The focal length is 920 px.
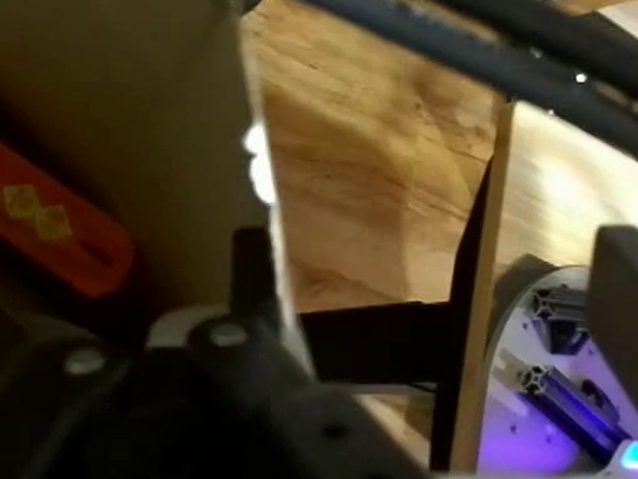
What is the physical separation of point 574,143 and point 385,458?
2.496 ft

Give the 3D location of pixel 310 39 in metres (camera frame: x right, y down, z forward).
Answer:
(-0.017, -0.369, 1.678)

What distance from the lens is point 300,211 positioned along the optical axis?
5.319 ft

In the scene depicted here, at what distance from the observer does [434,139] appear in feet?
6.024

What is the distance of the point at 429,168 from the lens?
1.821 metres

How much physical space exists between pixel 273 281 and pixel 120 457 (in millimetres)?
39

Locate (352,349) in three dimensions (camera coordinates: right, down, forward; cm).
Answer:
(3.3, 10.8, 91.9)

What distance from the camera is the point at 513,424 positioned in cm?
71.8

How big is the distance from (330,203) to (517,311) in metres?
0.946

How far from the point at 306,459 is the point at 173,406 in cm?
3.0

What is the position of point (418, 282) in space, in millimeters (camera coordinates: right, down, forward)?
(187, 81, 1766)

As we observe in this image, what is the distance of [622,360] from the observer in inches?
6.25

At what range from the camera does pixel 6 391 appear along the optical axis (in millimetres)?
110

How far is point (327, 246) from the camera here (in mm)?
1647

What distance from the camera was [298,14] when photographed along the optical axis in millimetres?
1667

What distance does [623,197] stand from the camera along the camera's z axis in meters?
0.845

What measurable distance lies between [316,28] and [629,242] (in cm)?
158.1

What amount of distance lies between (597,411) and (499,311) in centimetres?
10.9
